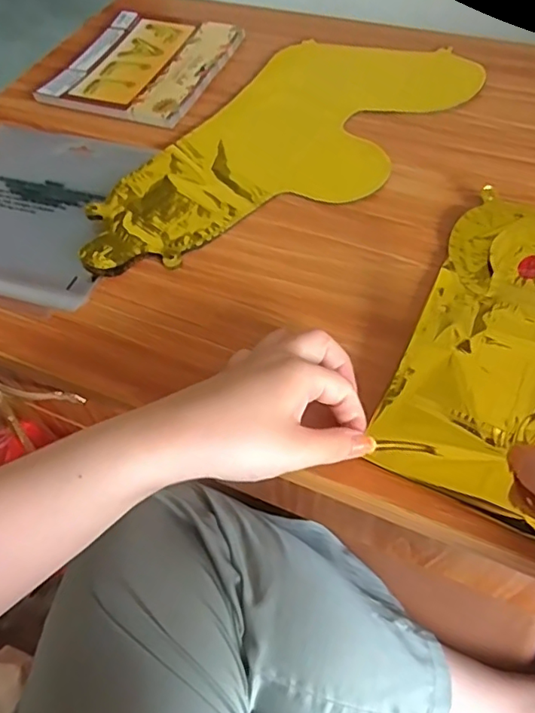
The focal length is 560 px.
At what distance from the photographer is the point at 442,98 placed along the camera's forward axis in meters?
0.554

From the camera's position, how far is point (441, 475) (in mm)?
329

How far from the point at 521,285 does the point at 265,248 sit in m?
0.203

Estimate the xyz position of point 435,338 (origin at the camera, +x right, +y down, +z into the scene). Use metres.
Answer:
(0.110, -0.012, 0.364)

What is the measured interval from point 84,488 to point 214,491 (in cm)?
24.0

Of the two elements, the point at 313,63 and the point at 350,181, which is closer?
the point at 350,181

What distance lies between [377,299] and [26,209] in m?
0.323

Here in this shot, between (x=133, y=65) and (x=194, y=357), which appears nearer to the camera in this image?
(x=194, y=357)

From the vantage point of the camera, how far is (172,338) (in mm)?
435

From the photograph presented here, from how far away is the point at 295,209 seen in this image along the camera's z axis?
0.482 meters

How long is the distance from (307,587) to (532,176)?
1.324 feet

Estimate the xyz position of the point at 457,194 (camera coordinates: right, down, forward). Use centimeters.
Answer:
(16.2, -13.9, 47.5)

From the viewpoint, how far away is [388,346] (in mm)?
392

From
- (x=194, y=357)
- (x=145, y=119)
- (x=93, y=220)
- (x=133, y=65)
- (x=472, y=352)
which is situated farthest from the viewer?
(x=133, y=65)

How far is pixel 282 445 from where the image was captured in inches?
11.89

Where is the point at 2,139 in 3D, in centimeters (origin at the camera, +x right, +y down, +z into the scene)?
(-26.3, -21.5, 55.1)

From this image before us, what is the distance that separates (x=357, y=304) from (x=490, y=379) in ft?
0.396

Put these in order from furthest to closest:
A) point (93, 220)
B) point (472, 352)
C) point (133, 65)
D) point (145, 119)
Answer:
point (133, 65)
point (145, 119)
point (93, 220)
point (472, 352)

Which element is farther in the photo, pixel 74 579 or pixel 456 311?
pixel 74 579

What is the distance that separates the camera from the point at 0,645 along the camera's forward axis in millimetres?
599

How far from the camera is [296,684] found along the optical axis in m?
0.448

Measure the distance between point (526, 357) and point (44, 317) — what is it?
1.125 ft

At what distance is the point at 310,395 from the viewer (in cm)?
32.1
